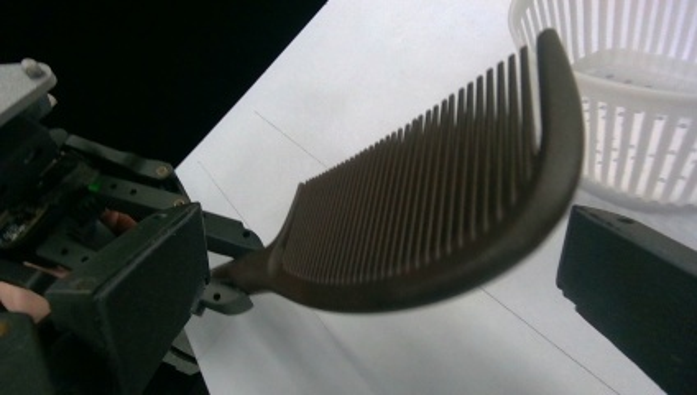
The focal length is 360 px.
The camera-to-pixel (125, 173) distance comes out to 176 mm.
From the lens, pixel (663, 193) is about 177 mm away.
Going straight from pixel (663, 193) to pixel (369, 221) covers 170 mm.
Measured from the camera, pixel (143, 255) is 64 mm away.
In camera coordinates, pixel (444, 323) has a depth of 220 mm.
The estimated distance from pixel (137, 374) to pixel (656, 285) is 97 mm.
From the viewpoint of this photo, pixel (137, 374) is 63 mm away.
